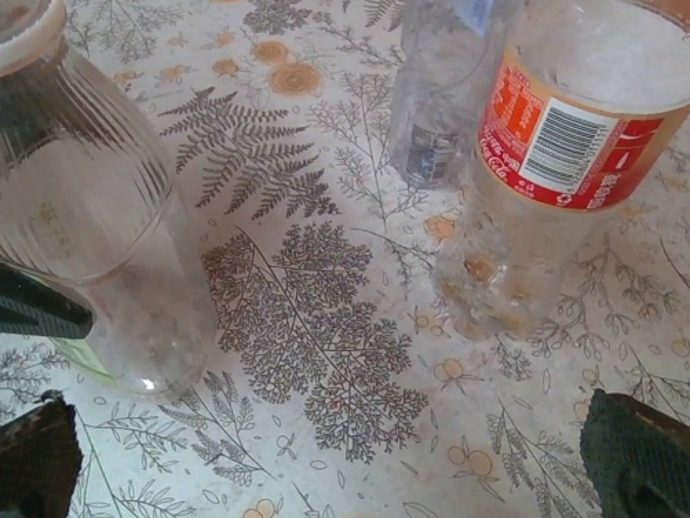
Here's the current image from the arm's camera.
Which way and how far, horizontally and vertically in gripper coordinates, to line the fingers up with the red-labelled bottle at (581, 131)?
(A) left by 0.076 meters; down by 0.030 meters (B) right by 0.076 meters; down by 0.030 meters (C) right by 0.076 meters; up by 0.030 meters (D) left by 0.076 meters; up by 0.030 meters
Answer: (C)
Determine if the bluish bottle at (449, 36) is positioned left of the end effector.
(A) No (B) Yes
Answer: (A)
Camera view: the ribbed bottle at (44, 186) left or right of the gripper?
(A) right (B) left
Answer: (B)
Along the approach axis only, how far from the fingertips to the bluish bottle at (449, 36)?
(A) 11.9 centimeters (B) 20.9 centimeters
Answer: (B)
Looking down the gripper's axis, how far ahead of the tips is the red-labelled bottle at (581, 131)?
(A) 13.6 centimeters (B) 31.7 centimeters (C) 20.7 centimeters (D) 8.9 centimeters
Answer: (D)
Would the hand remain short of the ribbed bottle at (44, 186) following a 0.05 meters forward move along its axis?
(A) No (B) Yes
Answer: (B)
